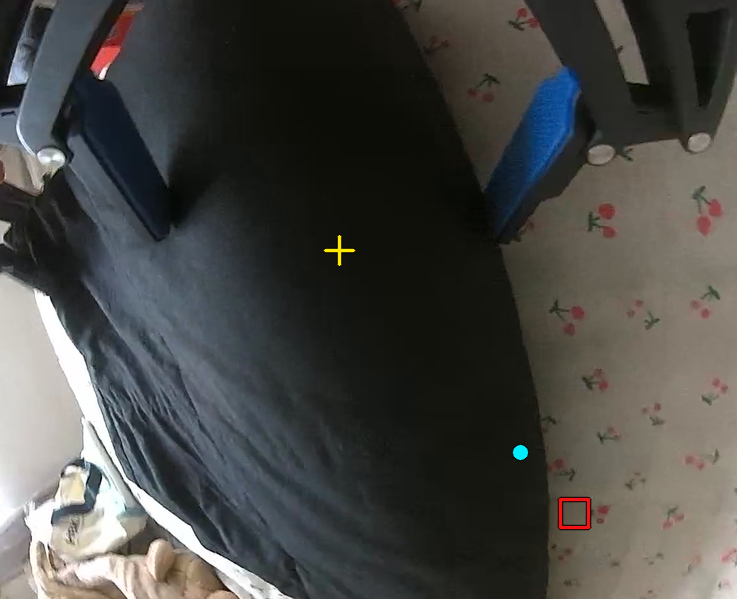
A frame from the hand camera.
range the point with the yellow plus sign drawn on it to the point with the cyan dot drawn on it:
9cm.
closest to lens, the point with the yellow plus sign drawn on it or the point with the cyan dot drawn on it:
The point with the yellow plus sign drawn on it.
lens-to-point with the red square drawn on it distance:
14cm.
